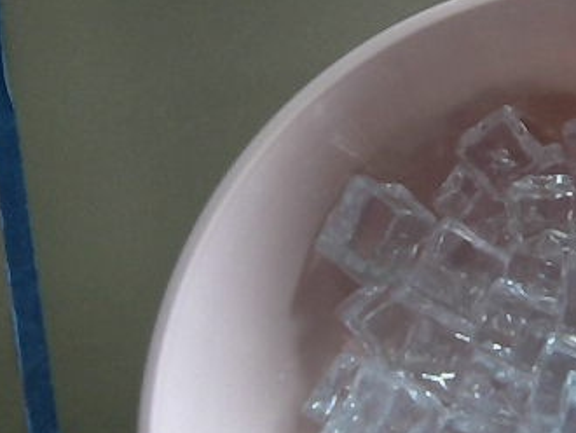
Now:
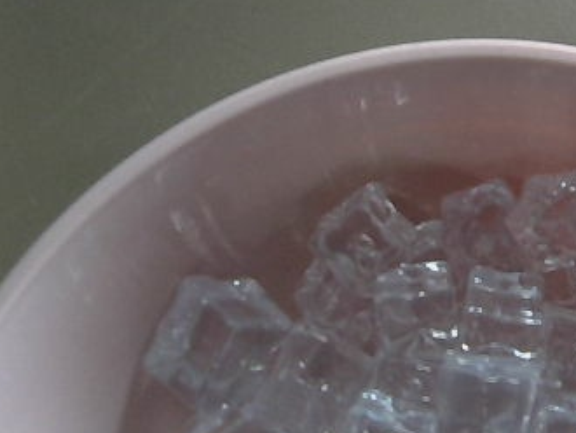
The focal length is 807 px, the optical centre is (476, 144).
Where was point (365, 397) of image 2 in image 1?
[502, 282]
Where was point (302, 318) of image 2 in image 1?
[443, 219]
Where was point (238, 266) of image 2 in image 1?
[391, 171]
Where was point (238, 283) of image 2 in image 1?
[390, 186]
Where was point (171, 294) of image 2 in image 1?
[343, 188]
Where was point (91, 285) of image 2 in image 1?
[299, 165]
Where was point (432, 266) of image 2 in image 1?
[556, 178]
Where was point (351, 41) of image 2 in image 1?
out of view
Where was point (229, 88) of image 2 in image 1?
[373, 28]
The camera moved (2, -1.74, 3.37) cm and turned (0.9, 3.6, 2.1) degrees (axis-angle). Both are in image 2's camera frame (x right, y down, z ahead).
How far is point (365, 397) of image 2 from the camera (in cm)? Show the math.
In image 1: (502, 282)
Lens distortion: small
With the camera's turn undone = (502, 282) rotated by (-0.9, -3.6, -2.1) degrees = (457, 295)
Disparity in y = 295 - 397 = -102 px
Pixels from centre = 295 - 144 = 151 px
Depth = (focal length * move down - pixels from centre * move ahead) / disparity = (807 * (-1.74) - 151 * 3.37) / (-102) = (-1404.18 - 508.87) / (-102) = -1913.05 / (-102) = 18.8 cm
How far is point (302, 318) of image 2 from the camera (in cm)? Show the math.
In image 1: (443, 219)
Lens distortion: small
With the camera's turn undone = (443, 219) rotated by (-0.9, -3.6, -2.1) degrees = (395, 234)
Disparity in x = 395 - 302 = 93 px
Pixels from centre = 395 - 476 = -81 px
Depth = (focal length * move right - pixels from centre * move ahead) / disparity = (807 * 2 - (-81) * 3.37) / 93 = (1614 - (-272.97)) / 93 = 1886.97 / 93 = 20.3 cm
